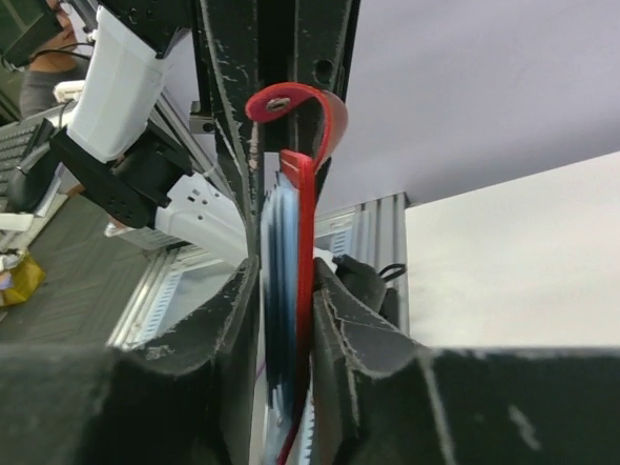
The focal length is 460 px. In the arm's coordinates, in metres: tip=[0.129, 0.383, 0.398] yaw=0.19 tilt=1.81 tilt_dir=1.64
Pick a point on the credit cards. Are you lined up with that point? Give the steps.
Credit cards: at (275, 244)
Where the gripper would land, going straight down: below the image
Gap right in the image: about 0.010 m
Gap up in the image: about -0.020 m (as if seen from straight overhead; perspective puts the point's pixel above the landing spot)
Image right, in the arm's axes = (cos(yaw), sin(yaw)) = (cos(0.19), sin(0.19)) = (0.982, 0.189)
Image up, in the arm's axes = (-sin(yaw), cos(yaw)) = (-0.189, 0.982)
Move = gap right * image right + gap up * image up = 0.010 * (0.982, 0.189) + (-0.020) * (-0.189, 0.982) = (0.014, -0.018) m
Target = tip + move = (0.129, 0.383) + (0.014, -0.018) = (0.143, 0.365) m
Distance to move = sqrt(0.014^2 + (-0.018)^2) = 0.023 m
Lined up (within 0.02 m)? 0.023 >= 0.02, so no
